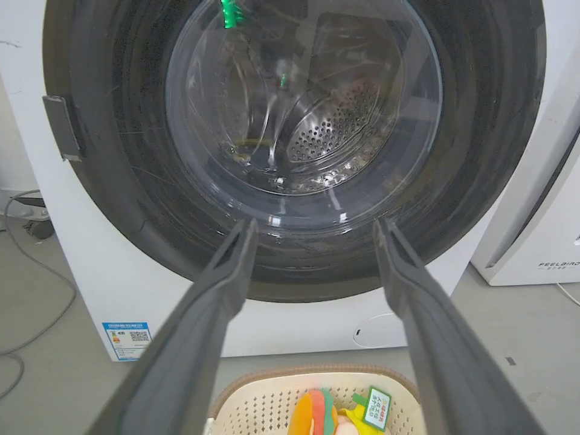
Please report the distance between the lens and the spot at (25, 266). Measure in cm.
78.9
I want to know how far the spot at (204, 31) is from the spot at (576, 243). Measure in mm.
968
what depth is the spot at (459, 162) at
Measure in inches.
13.2
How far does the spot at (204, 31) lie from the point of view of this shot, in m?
0.300
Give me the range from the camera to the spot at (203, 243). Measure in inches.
15.2
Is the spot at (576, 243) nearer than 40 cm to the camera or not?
No
